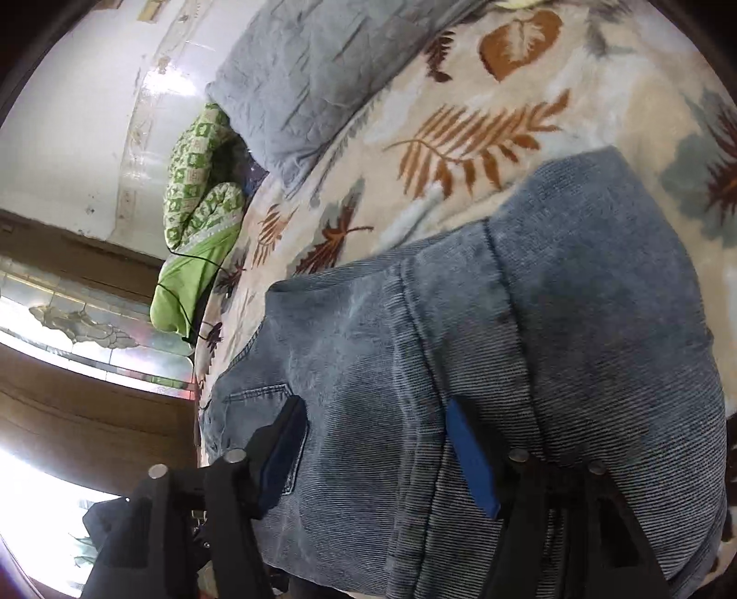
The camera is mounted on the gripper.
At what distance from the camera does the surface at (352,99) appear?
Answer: ~316 mm.
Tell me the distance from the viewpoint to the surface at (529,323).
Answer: ~98 mm.
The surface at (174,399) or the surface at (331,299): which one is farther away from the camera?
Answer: The surface at (174,399).
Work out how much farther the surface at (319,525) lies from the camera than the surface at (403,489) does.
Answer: ~32 mm.
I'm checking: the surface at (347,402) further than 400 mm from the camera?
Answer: No.
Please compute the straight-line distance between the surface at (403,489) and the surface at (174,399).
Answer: ~1079 mm.
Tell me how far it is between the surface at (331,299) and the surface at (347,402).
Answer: ~85 mm.
